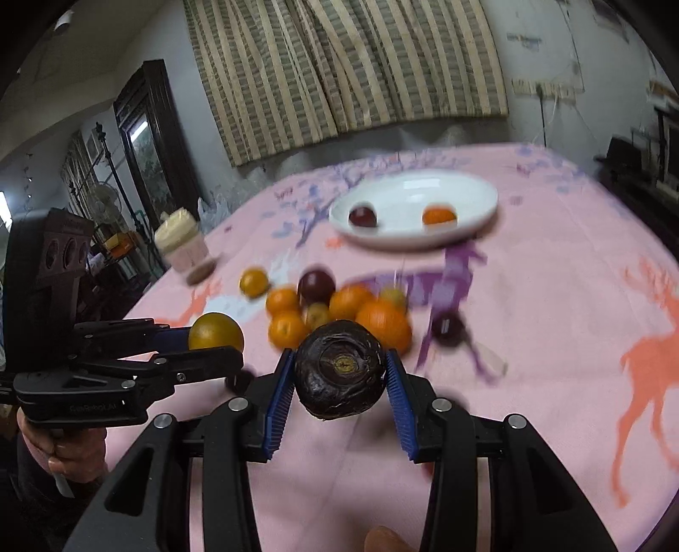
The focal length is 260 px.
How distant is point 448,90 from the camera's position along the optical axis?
72.3cm

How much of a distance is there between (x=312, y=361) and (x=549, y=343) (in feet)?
0.58

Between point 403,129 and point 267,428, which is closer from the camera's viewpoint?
point 267,428

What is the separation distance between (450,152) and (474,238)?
1.629 feet

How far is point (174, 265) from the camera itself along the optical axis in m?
0.38

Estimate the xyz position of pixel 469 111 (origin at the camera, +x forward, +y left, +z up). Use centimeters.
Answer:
(74.4, -49.1, 68.1)

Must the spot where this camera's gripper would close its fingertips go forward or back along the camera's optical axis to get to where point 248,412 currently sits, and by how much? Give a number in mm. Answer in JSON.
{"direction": "back", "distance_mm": 56}

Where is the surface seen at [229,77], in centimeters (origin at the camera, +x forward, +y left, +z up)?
(92.6, 57.5, 109.1)

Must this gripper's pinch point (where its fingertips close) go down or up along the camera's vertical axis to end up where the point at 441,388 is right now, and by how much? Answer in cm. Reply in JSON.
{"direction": "down", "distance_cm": 3.2}

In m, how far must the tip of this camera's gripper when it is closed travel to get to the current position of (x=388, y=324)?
0.06

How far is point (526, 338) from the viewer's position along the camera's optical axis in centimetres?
16.5

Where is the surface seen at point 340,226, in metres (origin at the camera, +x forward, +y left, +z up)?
(0.330, 0.001, 0.081)

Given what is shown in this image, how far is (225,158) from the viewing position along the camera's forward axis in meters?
1.35

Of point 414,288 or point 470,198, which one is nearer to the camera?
point 414,288

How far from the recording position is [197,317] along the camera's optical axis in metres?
0.32

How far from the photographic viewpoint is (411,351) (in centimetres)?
19.7

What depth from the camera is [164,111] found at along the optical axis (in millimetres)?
1066

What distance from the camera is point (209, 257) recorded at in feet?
1.40

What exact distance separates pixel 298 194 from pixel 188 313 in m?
0.42

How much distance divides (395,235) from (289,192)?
491 millimetres

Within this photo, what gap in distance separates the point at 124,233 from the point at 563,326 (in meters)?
2.99

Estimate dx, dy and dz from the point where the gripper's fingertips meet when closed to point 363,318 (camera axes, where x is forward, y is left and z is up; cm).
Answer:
(6.1, -1.5, 1.5)

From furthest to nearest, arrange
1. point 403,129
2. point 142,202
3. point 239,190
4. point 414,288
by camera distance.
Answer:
point 142,202 > point 239,190 > point 403,129 > point 414,288

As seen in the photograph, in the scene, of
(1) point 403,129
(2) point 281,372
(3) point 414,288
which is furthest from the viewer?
(1) point 403,129

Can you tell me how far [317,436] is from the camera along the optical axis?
15.8 cm

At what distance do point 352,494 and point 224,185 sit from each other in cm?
174.4

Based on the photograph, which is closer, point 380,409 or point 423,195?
point 380,409
